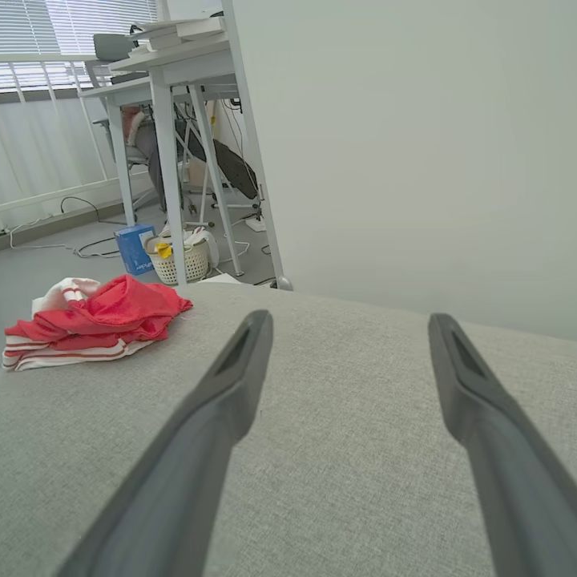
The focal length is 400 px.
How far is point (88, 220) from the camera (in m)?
2.577
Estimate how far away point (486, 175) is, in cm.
51.9
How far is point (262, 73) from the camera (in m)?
0.664
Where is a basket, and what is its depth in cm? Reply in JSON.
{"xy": [196, 253], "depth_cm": 145.9}
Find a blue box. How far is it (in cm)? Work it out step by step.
Position in the image: (132, 235)
Edge pixels: (131, 226), (146, 271)
Apparent size = sqrt((146 - 131)^2 + (271 - 226)^2) = 47 px
Physical size ≈ 18.9 cm
Distance from the camera = focal length * physical size / apparent size = 400 * 18.9 / 47 = 160.9 cm
